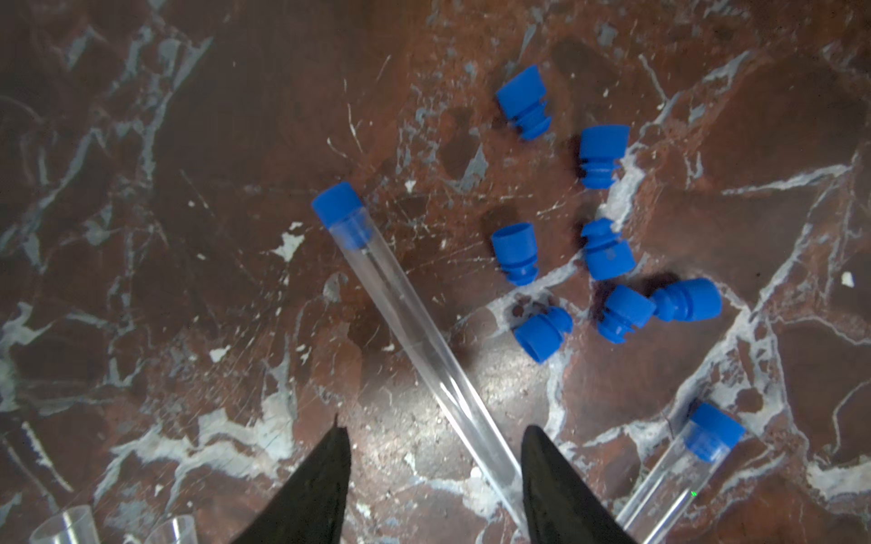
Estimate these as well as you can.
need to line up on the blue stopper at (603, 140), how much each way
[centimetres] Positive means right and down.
(6, -8)
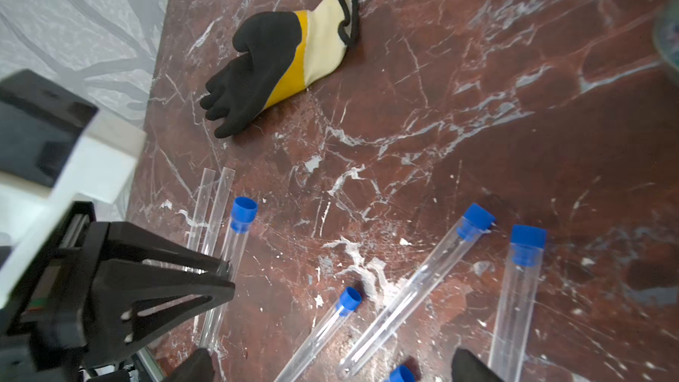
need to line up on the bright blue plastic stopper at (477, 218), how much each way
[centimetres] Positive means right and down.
(9, -2)
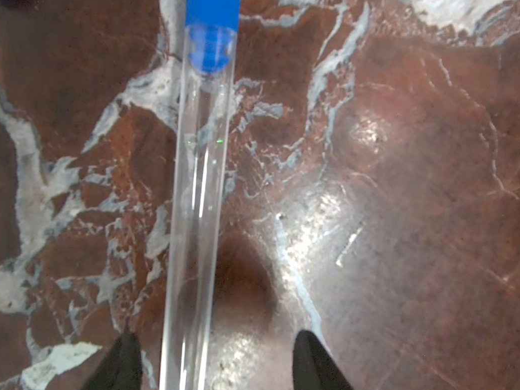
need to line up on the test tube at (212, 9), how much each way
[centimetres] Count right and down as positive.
(0, -8)
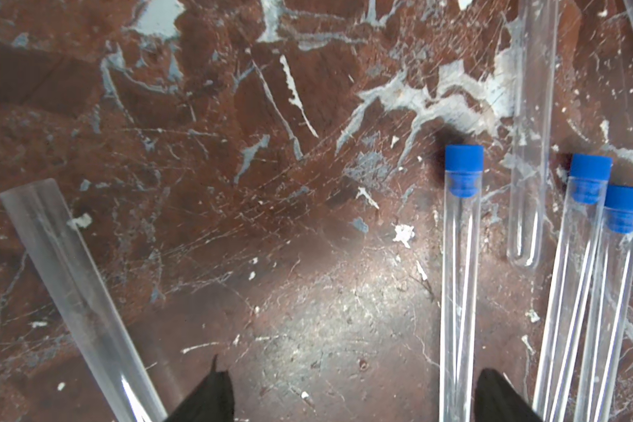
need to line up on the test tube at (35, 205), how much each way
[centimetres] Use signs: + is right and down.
(-12, -3)
